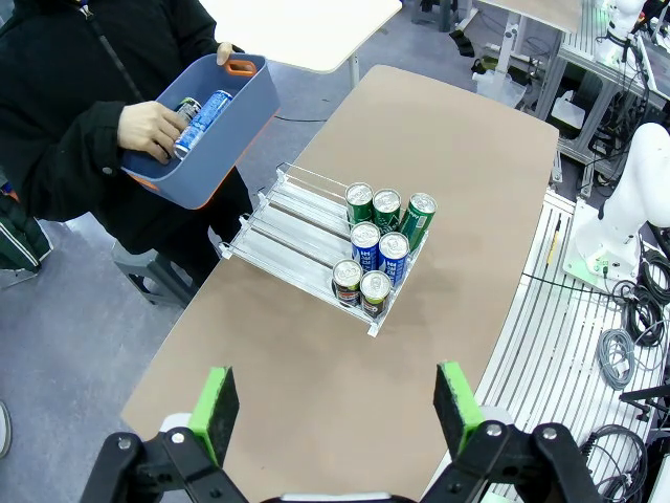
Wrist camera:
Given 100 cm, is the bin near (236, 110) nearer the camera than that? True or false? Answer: true
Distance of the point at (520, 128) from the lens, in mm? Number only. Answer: 920
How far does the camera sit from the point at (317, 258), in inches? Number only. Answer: 31.0
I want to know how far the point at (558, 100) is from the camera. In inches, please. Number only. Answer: 71.6
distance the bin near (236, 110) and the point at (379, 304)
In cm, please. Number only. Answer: 40.8
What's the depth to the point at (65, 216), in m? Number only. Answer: 0.577
